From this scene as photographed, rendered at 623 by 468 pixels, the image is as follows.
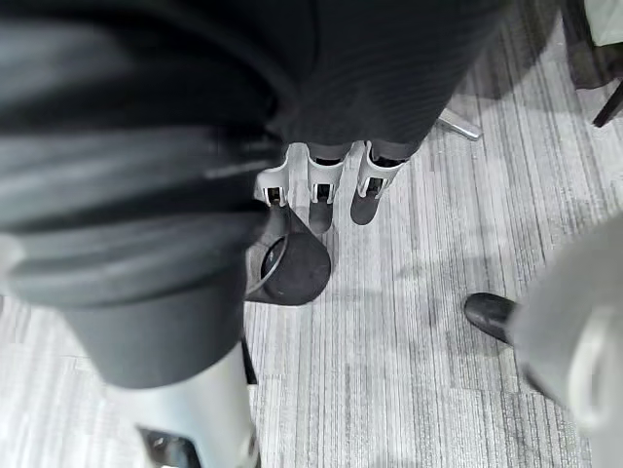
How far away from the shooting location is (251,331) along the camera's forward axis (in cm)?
70.1

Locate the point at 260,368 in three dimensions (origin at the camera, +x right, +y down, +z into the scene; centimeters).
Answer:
(-9.7, 27.5, 66.4)

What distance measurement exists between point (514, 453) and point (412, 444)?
6.37 inches

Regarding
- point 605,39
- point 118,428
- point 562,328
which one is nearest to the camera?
point 562,328

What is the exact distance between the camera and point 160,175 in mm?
44

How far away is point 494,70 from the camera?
619 mm

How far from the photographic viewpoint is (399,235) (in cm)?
61.2

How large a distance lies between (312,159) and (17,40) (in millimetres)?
106

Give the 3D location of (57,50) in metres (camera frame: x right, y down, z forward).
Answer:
(-0.030, -0.024, 0.035)

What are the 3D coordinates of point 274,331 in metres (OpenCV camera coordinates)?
(-0.067, 0.196, 0.674)

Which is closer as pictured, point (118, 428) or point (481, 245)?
point (481, 245)

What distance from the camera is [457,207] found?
0.58 metres

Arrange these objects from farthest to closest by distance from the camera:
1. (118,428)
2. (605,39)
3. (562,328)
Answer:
(118,428) → (605,39) → (562,328)

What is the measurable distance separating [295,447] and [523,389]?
0.43 m

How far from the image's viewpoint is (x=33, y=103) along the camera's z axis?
36 millimetres

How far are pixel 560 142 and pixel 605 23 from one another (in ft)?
0.63

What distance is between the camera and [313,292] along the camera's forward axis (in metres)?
0.61

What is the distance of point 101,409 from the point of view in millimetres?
885

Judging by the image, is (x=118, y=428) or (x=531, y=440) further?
(x=118, y=428)

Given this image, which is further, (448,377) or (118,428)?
(118,428)

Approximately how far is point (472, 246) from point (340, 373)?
0.36m

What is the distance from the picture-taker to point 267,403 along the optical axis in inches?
25.05

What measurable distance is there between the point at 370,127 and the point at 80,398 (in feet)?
4.18
